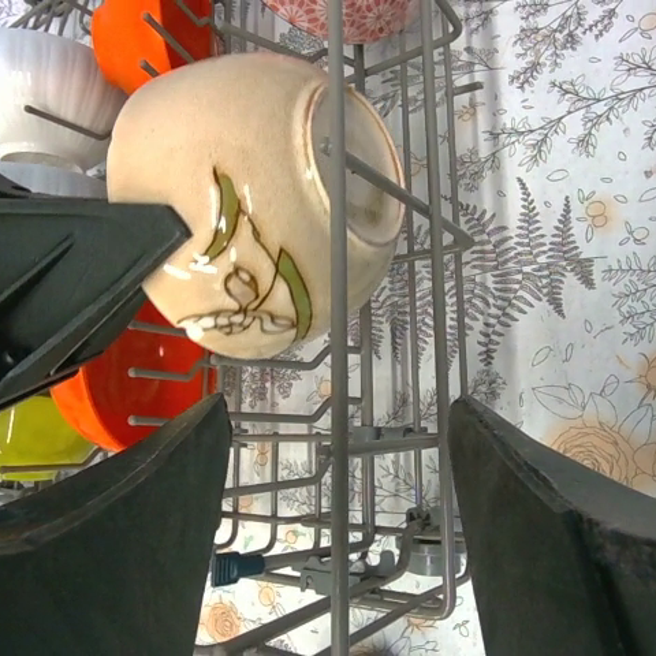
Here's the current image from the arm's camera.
Which vertical line of a 3x3 composition grid lies farther from the white bowl at pixel [14, 67]: right or left?
Right.
One statement says the white bowl at pixel [14, 67] is right of the image centre; another says it is left. Which should be accepted, the first or the second?
The second.
